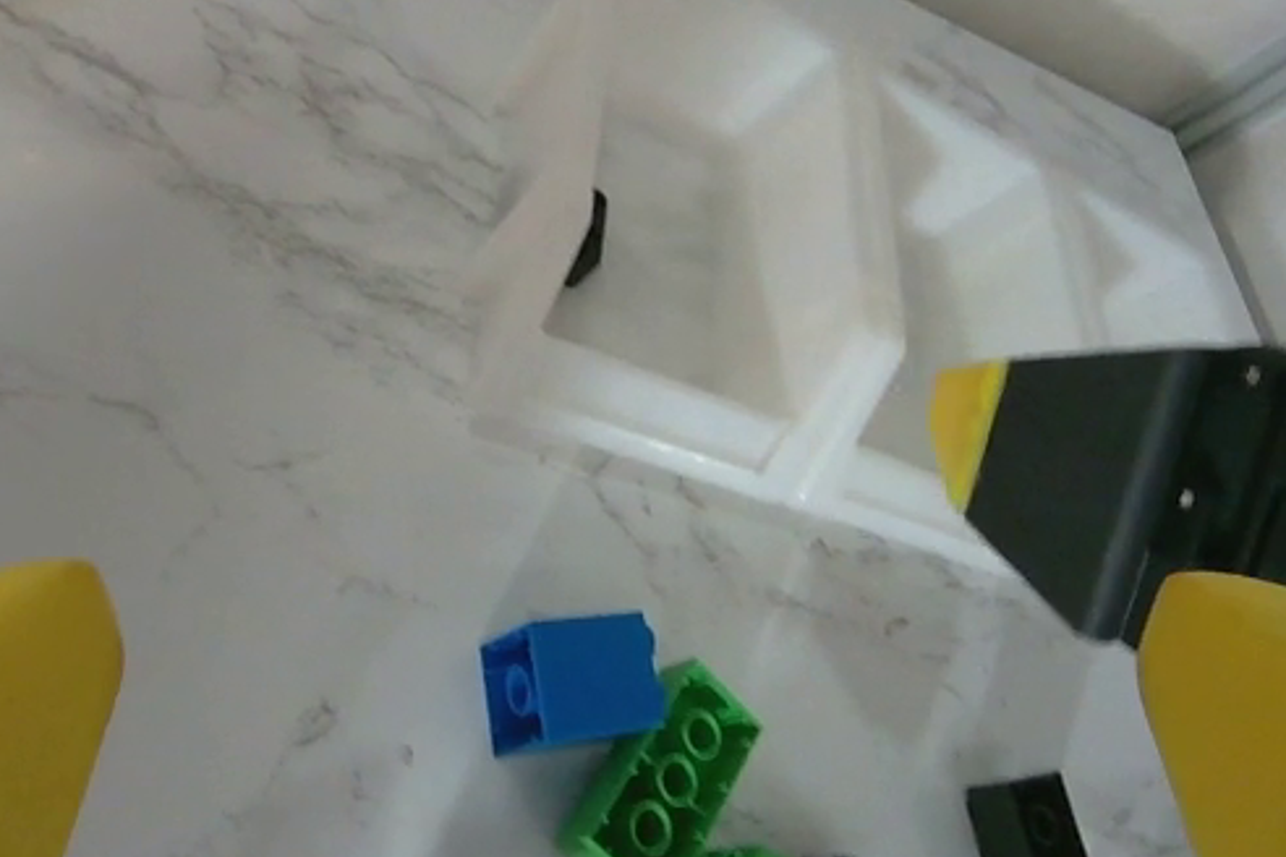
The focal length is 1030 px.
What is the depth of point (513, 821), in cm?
28.1
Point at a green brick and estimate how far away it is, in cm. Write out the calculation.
Position in the image: (636, 829)
Edge pixels: (609, 753), (715, 821)
Apparent size = √((715 - 609)² + (821 - 753)²) = 126 px
Physical size ≈ 3.6 cm
Distance = focal length × physical size / apparent size = 1030 × 3.6 / 126 = 29.4 cm
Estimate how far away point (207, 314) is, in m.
0.301
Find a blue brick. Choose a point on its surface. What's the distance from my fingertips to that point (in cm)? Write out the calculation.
Where the fingertips would meet: pixel (628, 620), depth ≈ 9.5 cm
Blue brick: pixel (565, 683), depth ≈ 27.3 cm
Ahead = object depth - fingertip depth = 27.3 - 9.5 = 17.8 cm
Right of the fingertips ≈ -1.5 cm
Down from the fingertips ≈ 7.3 cm
Total distance = √(ahead² + right² + down²) = √(17.8² + (-1.5)² + 7.3²) = 19.3 cm
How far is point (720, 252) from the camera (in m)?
0.429
